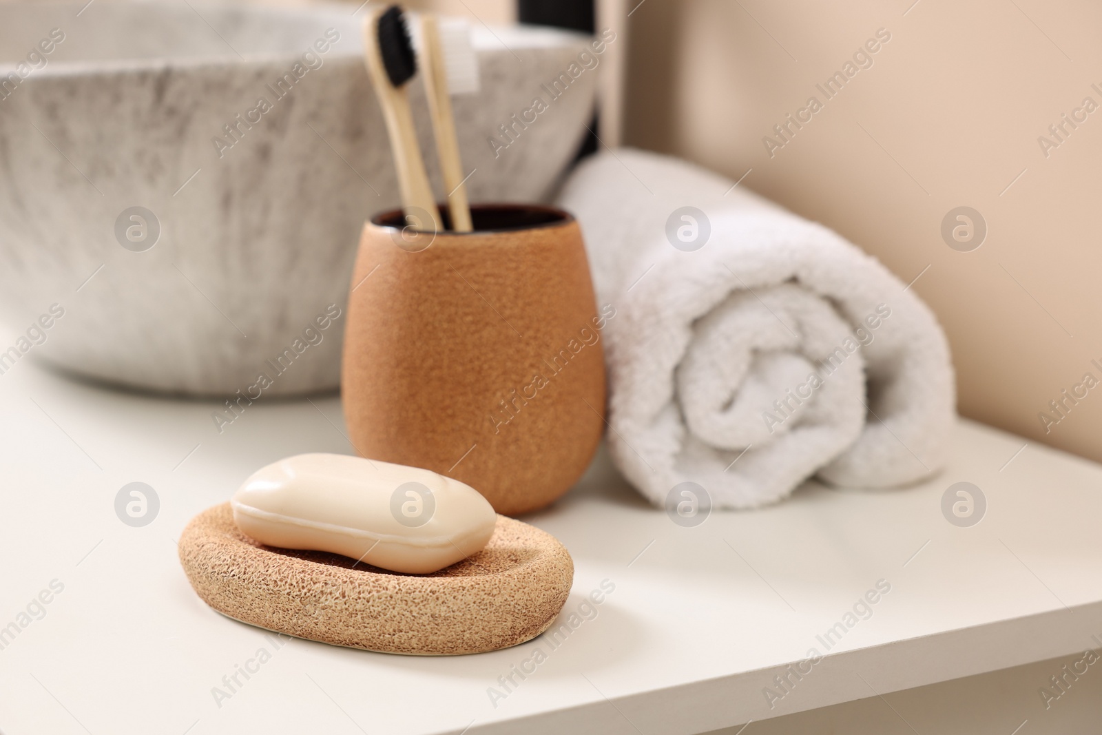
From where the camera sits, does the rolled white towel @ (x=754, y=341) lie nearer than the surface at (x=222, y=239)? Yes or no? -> Yes.
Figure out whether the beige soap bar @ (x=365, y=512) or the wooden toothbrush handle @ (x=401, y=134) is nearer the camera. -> The beige soap bar, I think.
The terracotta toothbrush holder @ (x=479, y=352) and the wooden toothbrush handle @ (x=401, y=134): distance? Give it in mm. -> I'd say 111 millimeters.
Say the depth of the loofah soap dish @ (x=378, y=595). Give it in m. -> The loofah soap dish @ (x=378, y=595) sits about 0.40 meters away.
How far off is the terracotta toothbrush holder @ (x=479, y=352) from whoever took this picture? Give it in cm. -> Roughly 47 centimeters from the viewpoint.
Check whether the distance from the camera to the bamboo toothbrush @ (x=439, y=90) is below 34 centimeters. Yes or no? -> No.
